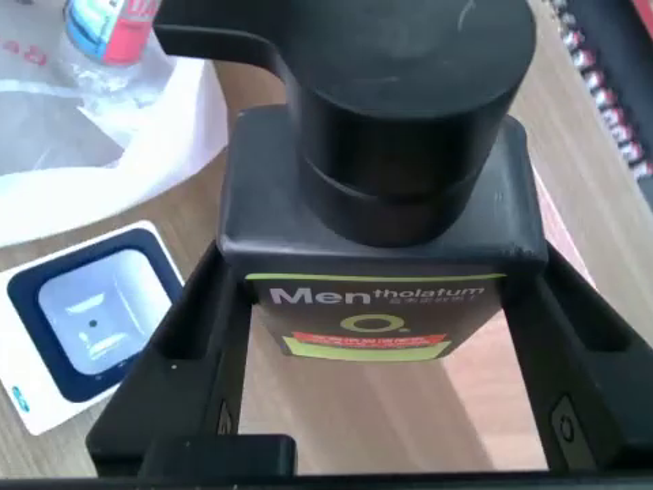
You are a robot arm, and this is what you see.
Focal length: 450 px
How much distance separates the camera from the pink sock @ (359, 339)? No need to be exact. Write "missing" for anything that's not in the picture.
missing
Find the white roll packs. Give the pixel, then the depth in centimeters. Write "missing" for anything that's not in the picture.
missing
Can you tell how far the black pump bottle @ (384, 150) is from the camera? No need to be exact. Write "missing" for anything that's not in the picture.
6 centimeters or so.
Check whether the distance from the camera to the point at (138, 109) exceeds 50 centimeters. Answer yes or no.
no
